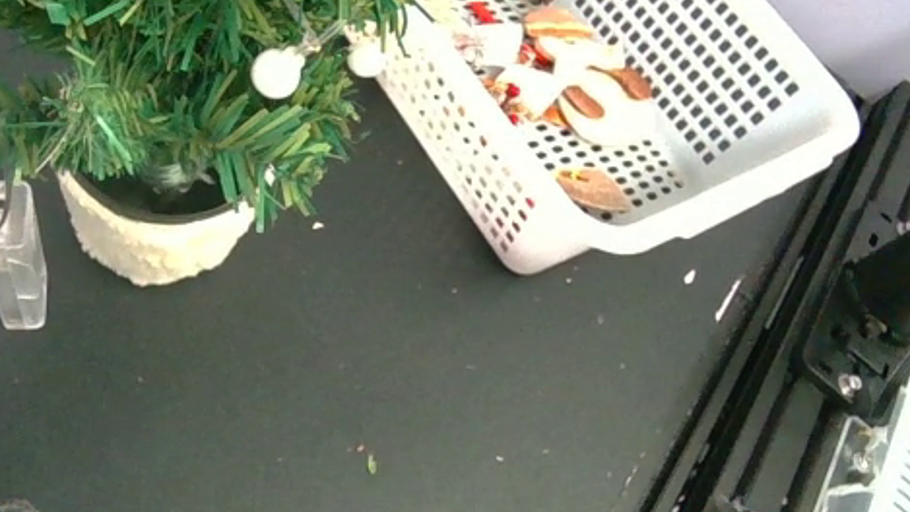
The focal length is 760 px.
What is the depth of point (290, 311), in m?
0.40
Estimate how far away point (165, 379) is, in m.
0.36
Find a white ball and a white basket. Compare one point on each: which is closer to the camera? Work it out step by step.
White ball: pixel (280, 64), depth ~ 23.9 cm
White basket: pixel (757, 117), depth ~ 50.8 cm
Comparison: 23.9 < 50.8
Closer to the camera: white ball
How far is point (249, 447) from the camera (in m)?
0.36
